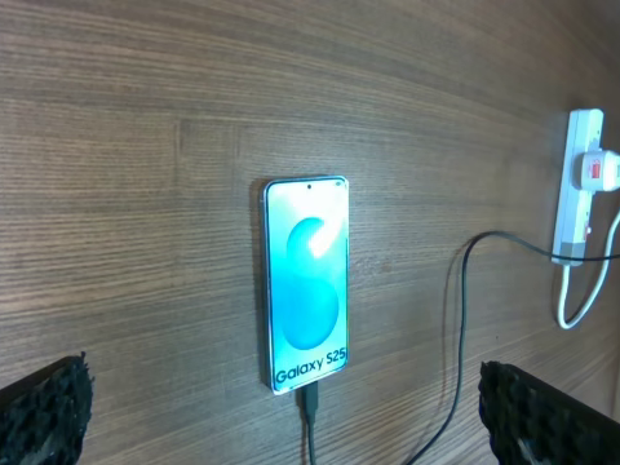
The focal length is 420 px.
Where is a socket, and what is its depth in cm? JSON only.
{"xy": [572, 230], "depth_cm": 54.8}
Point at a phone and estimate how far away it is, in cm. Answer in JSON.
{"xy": [306, 202], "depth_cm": 27.8}
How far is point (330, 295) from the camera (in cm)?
30.1
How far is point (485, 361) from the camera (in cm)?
47.8
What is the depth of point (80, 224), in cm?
20.5
